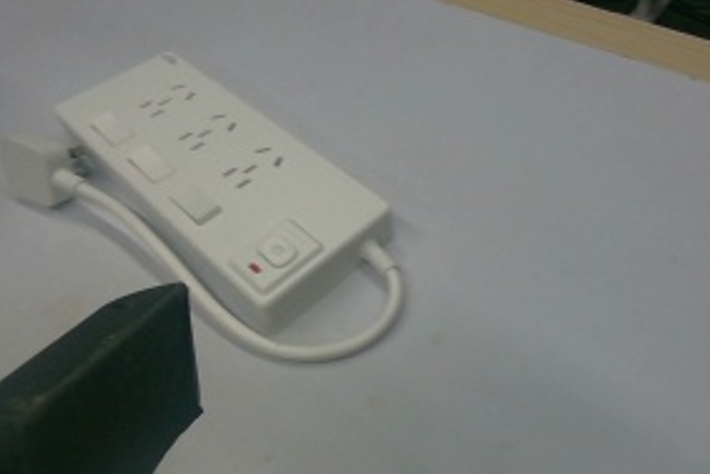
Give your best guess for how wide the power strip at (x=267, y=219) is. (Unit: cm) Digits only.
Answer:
9.0
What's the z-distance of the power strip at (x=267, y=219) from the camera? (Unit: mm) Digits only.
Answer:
274
